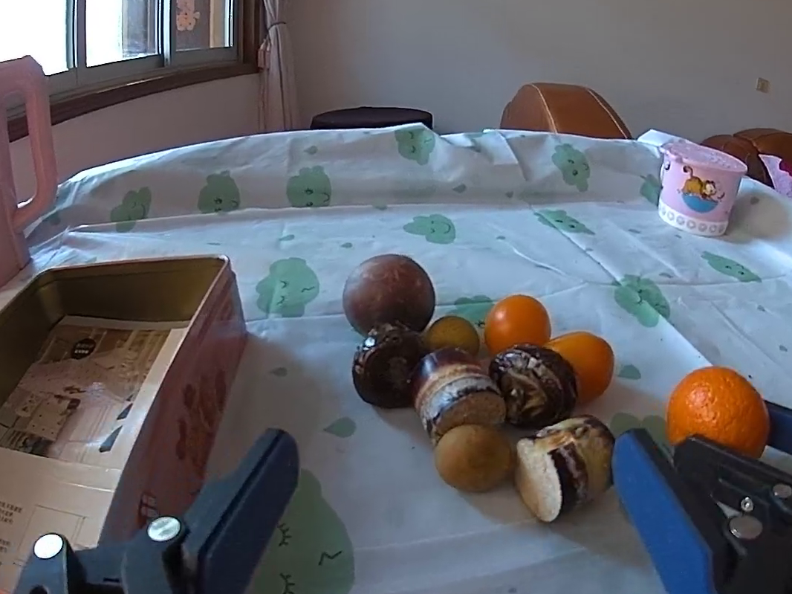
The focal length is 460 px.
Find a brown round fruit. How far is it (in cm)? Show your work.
Pixel: (391, 288)
Edges: (343, 296), (434, 291)
Size in the image = √((434 - 343)² + (296 - 291)²) = 91 px
True size ≈ 4.6 cm
Depth = focal length × true size / size in the image = 460 × 4.6 / 91 = 23.3 cm
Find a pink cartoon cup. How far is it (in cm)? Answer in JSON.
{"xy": [700, 178], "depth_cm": 40.5}
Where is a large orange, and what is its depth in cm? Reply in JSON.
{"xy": [712, 402], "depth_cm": 14.4}
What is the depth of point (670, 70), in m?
2.134
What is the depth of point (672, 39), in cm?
203.2
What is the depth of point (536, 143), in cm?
49.0
